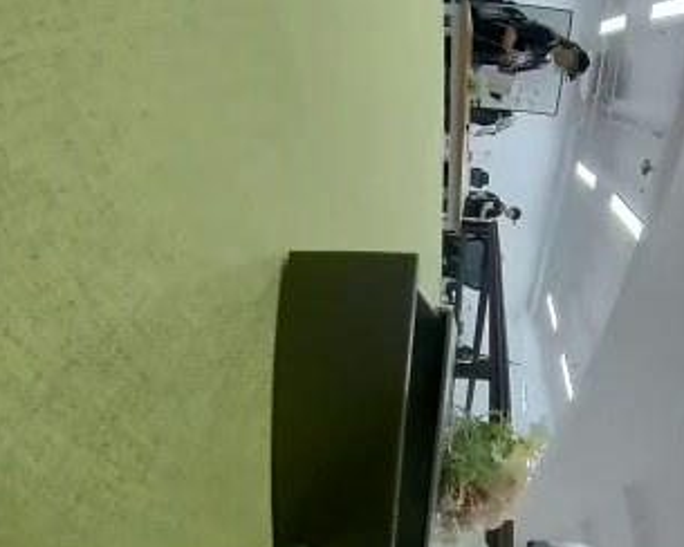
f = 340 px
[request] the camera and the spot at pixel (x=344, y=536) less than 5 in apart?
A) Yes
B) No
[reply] A)
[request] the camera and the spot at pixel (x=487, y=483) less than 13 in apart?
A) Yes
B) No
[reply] A)
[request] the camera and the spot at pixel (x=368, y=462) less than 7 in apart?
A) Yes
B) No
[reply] A)
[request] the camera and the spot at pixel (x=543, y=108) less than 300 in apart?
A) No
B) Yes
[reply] B)
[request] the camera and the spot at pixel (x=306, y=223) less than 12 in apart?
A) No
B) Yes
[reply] B)
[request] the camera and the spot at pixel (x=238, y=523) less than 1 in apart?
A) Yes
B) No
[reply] B)
